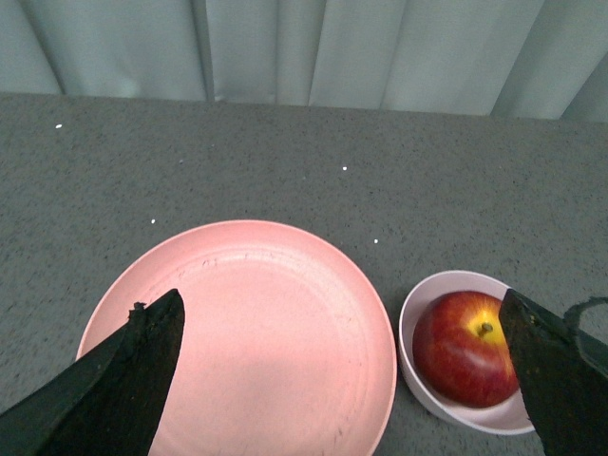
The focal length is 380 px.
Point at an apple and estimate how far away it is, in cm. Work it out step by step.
Pixel: (459, 342)
Opposite edges: (449, 293), (473, 406)
Size in the image = √((473 − 449)² + (406 − 293)²) = 116 px
Actual size ≈ 7.7 cm
Distance from the camera = focal length × actual size ÷ size in the image = 380 × 7.7 ÷ 116 = 25.2 cm
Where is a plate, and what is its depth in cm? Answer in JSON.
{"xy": [286, 370], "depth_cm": 29.2}
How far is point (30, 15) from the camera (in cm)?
43.0
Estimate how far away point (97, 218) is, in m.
0.377
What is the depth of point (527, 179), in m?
0.494
